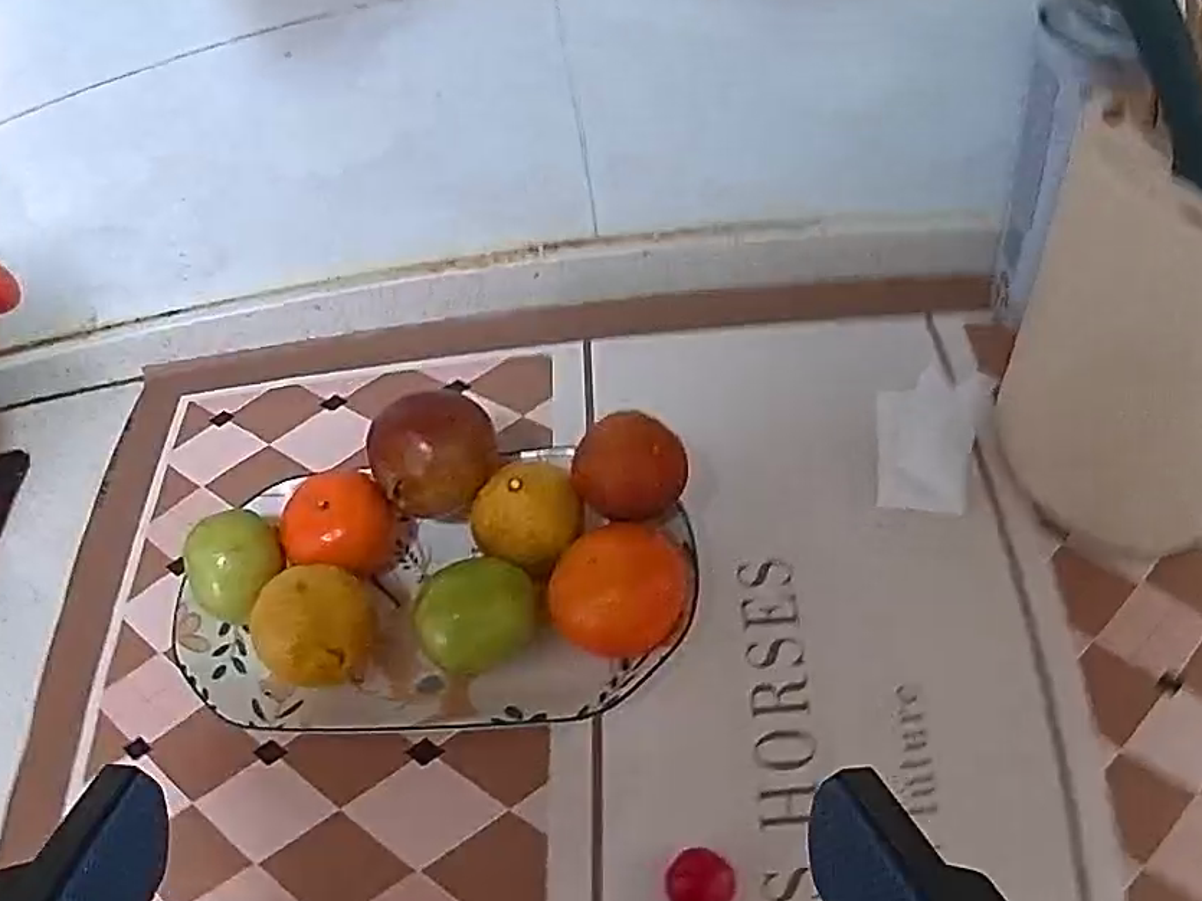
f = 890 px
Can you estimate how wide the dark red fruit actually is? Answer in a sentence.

For the dark red fruit, the width is 0.06 metres.

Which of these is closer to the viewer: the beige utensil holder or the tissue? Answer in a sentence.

Looking at the beige utensil holder and the tissue, what sits nearer the lens is the beige utensil holder.

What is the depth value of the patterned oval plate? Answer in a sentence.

The distance from the camera to the patterned oval plate is 0.41 metres.

